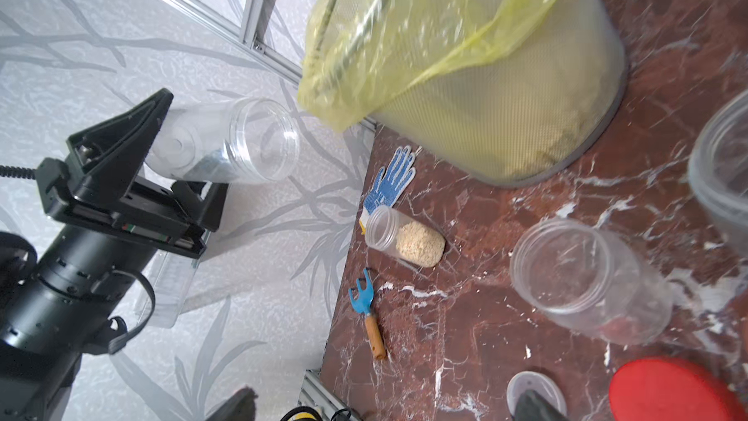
### If the image were flipped left-to-right, on which side of the wider jar near (588, 280) would the slim jar near (396, 235) be, left or right?
A: right B: left
A: right

### If this photo were mirrored left to right, would the wider jar near (588, 280) end up on the right half?
A: yes B: no
B: no

### With two side-by-side cameras at this spot, which would have the smaller pixel offset between views: the slim jar near (396, 235) or the wider jar near (588, 280)?
A: the wider jar B: the slim jar
B: the slim jar

